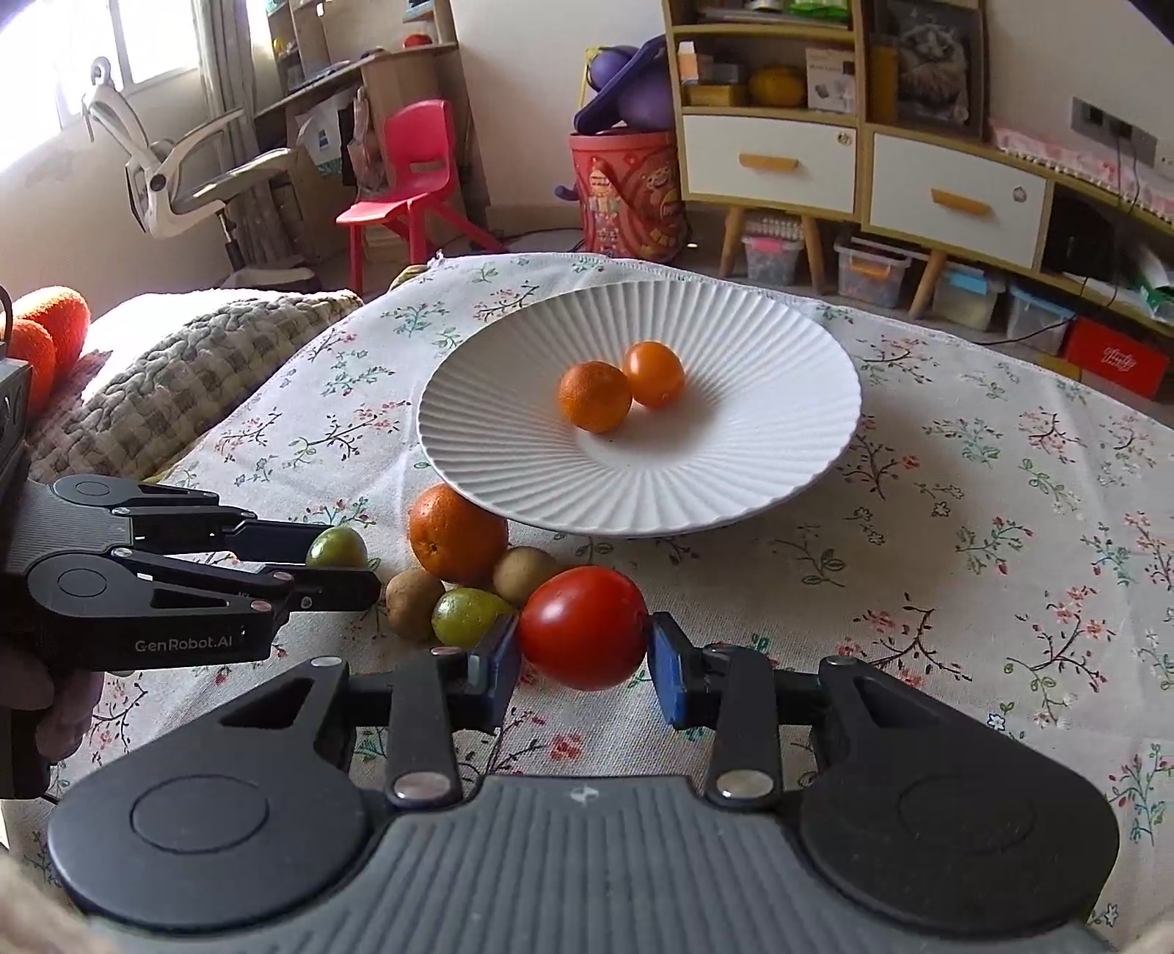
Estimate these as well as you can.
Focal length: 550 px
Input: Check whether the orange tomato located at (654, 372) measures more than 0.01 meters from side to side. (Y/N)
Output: Y
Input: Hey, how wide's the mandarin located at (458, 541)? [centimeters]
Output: 4.1 centimeters
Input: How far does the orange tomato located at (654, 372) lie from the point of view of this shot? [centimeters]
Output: 27.1 centimeters
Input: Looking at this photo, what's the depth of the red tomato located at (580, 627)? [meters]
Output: 0.128 meters
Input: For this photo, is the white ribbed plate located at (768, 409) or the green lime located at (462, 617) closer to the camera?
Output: the green lime
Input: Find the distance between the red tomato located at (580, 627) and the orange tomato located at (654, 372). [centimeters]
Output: 17.6 centimeters
